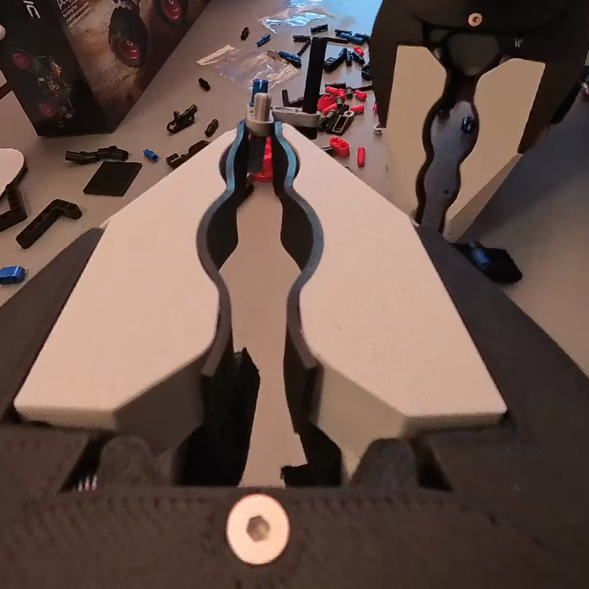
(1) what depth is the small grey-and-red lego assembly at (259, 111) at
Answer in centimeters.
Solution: 13.4 cm
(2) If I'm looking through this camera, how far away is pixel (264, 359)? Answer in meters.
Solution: 0.251 m
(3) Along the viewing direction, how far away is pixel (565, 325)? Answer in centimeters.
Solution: 24.0 cm
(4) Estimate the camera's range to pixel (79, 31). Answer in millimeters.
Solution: 313 mm
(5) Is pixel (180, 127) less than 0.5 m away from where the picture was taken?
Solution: Yes
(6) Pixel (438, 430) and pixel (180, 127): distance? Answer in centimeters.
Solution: 34.5 cm
